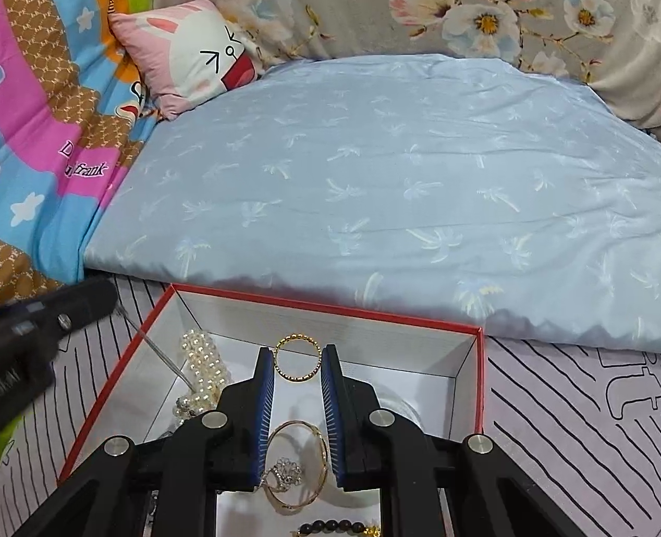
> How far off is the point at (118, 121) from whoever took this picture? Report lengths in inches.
Estimated at 19.6 inches.
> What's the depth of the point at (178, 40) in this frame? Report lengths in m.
The point at (178, 40) sits about 0.583 meters away.
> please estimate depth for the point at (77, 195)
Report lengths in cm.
I'd say 37.2 centimeters.
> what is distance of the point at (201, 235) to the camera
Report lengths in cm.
31.7 centimeters or so.
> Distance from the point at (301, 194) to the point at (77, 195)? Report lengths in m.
~0.351 meters
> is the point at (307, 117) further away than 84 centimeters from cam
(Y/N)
N.
